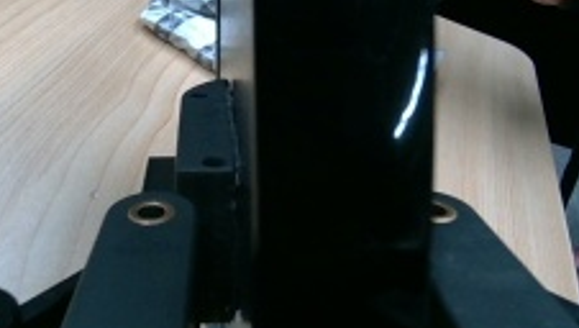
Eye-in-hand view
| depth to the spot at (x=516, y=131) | 40.1 centimeters |
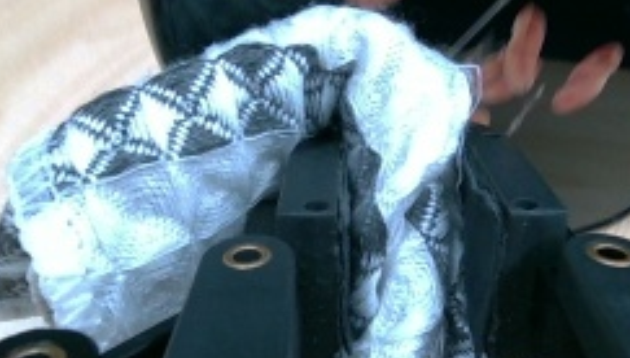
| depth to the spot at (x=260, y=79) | 8.6 centimeters |
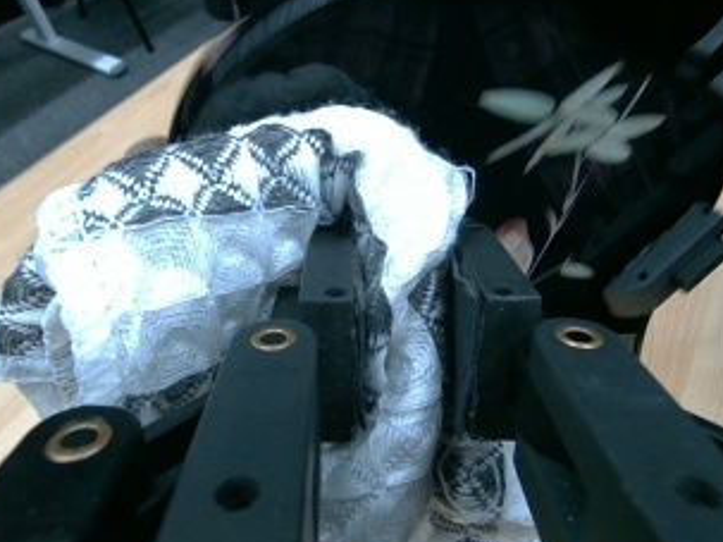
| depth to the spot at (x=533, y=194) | 13.5 centimeters |
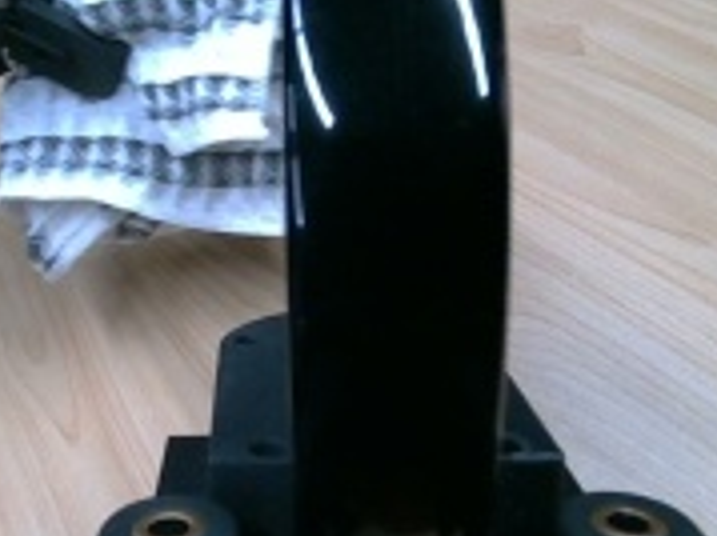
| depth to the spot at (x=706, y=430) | 26.7 centimeters |
